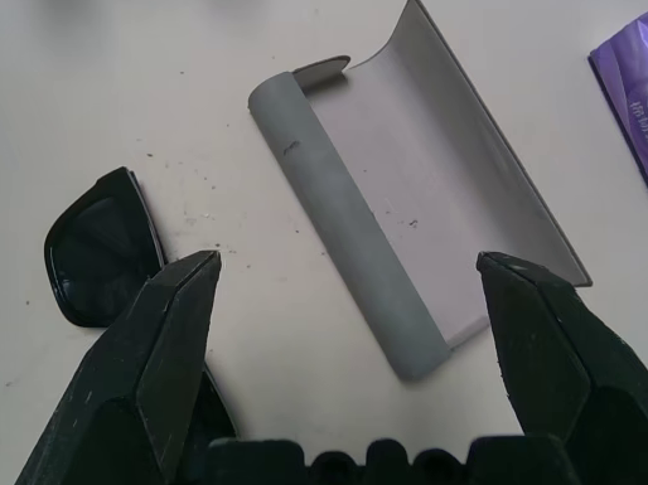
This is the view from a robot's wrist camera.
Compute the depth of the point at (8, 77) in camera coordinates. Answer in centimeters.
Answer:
Looks like 22.0 centimeters.
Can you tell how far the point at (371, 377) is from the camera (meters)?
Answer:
Estimated at 0.233 meters.
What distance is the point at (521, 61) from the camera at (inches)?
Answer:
Approximately 11.4 inches.
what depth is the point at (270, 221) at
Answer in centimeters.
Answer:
23.7 centimeters from the camera.
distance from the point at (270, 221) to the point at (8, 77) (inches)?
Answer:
It comes to 5.5 inches.
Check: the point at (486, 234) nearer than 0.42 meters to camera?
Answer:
yes
